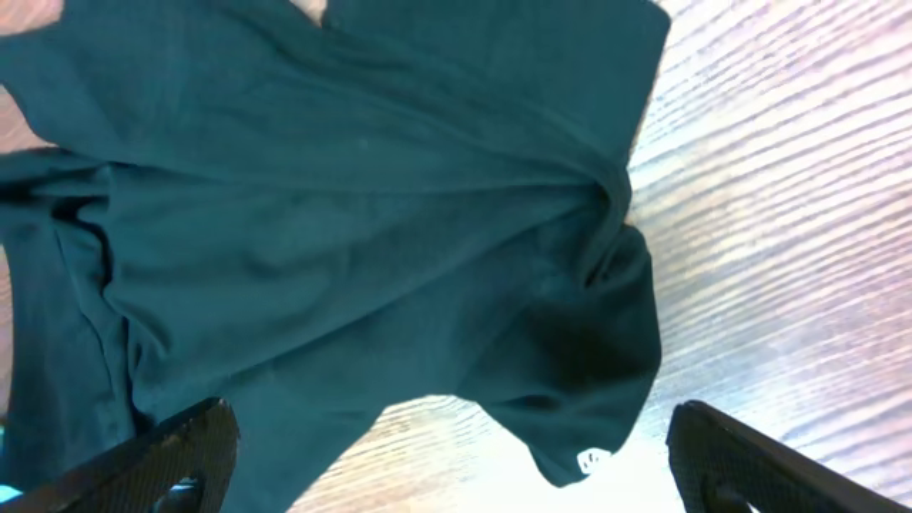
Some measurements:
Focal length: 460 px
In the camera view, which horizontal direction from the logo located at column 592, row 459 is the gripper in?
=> Left.
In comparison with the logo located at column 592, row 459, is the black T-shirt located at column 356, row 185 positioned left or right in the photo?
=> Left.
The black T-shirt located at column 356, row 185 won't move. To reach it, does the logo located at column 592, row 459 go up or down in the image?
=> Up.
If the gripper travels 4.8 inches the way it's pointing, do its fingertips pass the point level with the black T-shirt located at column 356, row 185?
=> Nope.
